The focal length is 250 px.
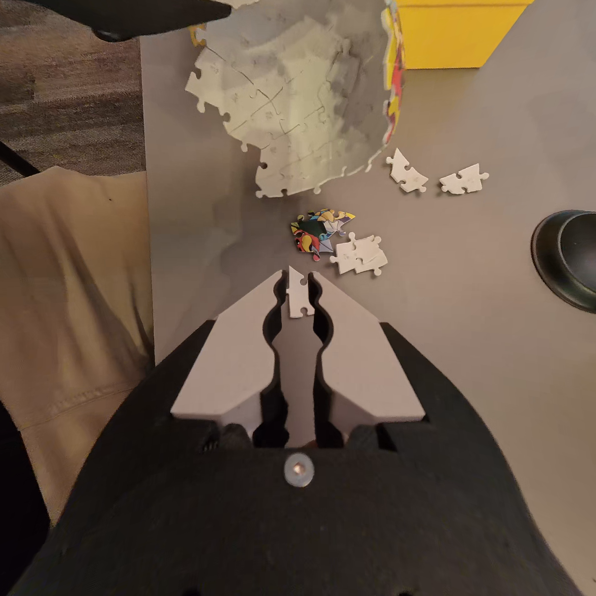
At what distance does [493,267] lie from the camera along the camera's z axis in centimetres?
20.4

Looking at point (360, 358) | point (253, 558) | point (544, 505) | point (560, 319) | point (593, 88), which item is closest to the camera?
point (253, 558)

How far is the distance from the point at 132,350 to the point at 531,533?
22.7 cm

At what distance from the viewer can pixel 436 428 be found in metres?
0.061

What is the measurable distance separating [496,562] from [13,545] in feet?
0.745

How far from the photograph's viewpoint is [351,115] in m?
0.173

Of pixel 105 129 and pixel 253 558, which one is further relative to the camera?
pixel 105 129

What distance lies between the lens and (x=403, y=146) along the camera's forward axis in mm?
233

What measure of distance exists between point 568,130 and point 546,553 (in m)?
0.359

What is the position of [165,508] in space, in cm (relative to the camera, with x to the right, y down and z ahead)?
(-2.3, 3.7, 4.4)

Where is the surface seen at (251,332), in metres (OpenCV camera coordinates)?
(-0.016, 0.012, 0.089)

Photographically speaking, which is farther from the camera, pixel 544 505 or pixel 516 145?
pixel 516 145

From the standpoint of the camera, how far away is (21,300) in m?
0.192

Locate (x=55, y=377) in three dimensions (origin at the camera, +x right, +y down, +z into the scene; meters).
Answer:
(-0.171, 0.056, 0.176)

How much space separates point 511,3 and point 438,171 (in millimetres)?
139

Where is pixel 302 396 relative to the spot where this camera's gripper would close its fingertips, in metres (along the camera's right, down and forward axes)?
(0.002, 0.084, 0.024)

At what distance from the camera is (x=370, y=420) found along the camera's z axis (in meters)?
0.063

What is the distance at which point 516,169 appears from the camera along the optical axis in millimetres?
229

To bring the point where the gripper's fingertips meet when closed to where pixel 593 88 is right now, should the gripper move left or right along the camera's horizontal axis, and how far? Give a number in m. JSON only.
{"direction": "right", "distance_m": 0.301}

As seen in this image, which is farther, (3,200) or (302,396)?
(3,200)

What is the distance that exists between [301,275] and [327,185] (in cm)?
8.9

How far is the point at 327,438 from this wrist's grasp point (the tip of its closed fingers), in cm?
11.3

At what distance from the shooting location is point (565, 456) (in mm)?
169

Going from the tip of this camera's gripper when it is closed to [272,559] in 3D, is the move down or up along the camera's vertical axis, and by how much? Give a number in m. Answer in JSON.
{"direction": "down", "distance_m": 0.056}

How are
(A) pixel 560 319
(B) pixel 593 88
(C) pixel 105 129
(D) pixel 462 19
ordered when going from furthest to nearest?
(C) pixel 105 129, (B) pixel 593 88, (D) pixel 462 19, (A) pixel 560 319

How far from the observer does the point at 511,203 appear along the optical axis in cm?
21.9

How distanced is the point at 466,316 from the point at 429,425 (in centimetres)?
16.4
